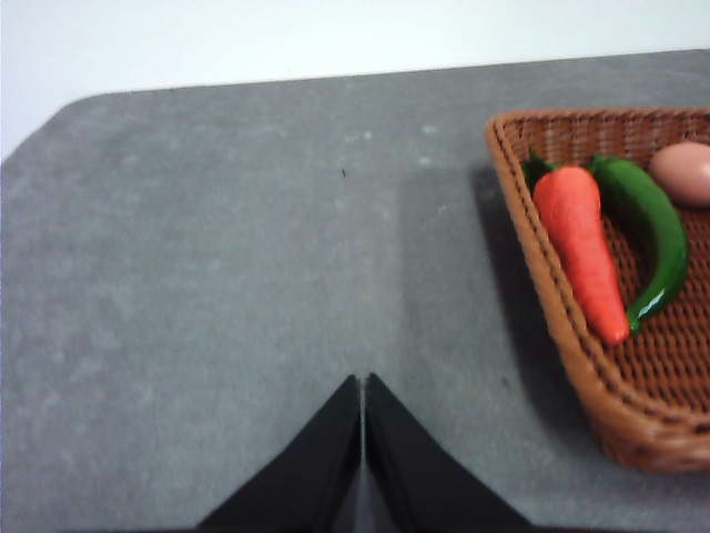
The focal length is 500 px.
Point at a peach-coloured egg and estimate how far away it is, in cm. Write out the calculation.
Position in the image: (679, 167)
Opposite edges: (679, 143), (679, 204)
Size in the image = 204 − 143 = 61 px
Actual size ≈ 4.5 cm
Distance from the camera = focal length × actual size / size in the image = 500 × 4.5 / 61 = 36.9 cm
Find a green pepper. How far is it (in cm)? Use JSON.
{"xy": [637, 204], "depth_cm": 32.8}
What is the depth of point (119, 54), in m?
0.658
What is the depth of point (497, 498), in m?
0.073
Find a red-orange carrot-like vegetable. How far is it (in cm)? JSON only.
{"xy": [566, 194], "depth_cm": 32.2}
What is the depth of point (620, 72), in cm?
64.2
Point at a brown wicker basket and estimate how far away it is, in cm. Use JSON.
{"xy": [659, 413], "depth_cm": 18.6}
